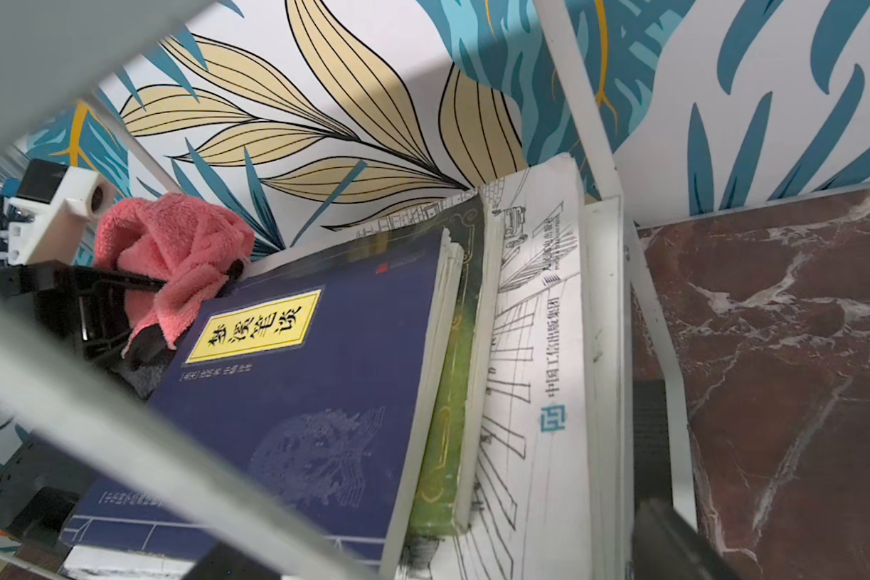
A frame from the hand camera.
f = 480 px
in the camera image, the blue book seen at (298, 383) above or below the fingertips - above
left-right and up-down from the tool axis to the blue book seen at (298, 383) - 7.1 centimeters to the left, 5.7 centimeters down
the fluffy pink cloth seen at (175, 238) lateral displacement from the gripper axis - 19.6 centimeters to the left
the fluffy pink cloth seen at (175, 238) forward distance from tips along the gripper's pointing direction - 23.6 centimeters
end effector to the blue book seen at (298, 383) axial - 10.4 centimeters
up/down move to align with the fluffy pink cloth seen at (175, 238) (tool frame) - 5.3 centimeters down
